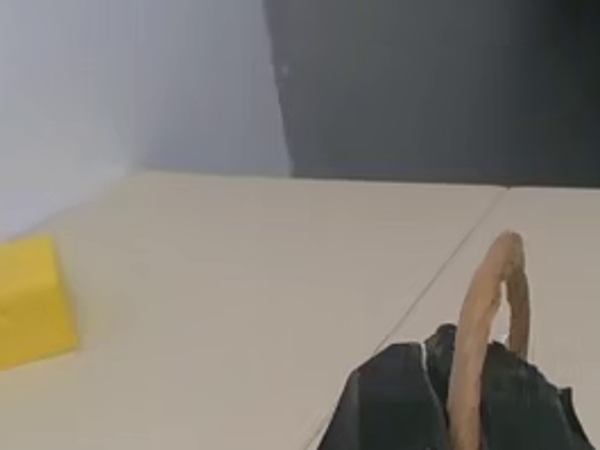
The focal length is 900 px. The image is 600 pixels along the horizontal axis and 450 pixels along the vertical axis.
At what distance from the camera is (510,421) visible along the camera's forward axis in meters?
0.07

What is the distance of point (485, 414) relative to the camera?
0.238ft

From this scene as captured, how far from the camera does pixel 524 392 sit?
0.245 ft

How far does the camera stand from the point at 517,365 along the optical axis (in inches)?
3.10

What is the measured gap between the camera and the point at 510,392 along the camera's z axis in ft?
0.25

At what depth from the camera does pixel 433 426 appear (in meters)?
0.07
